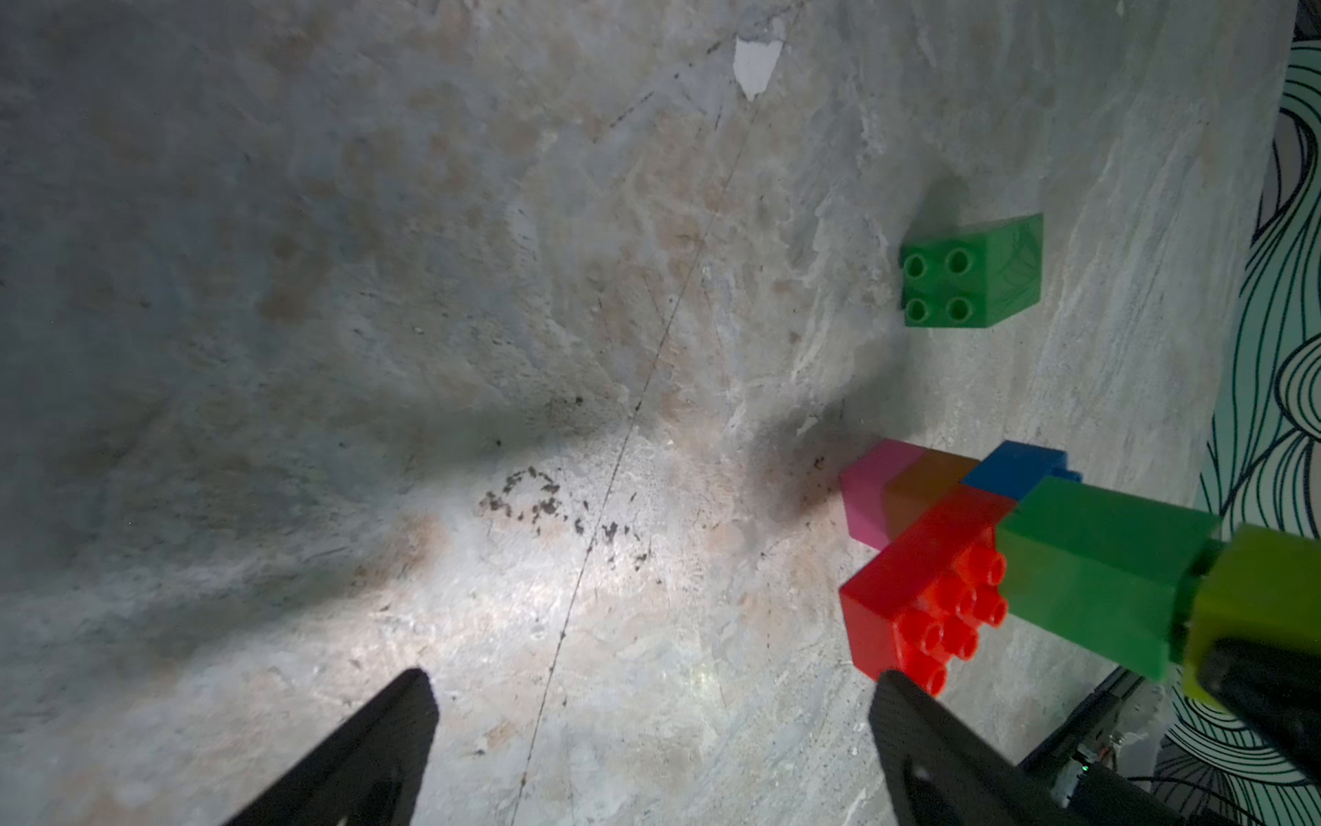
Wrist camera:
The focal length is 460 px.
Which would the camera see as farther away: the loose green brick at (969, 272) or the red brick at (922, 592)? The loose green brick, by depth.
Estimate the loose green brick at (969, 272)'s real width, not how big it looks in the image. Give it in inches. roughly 1.3 in
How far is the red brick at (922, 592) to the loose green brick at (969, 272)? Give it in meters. ~0.111 m
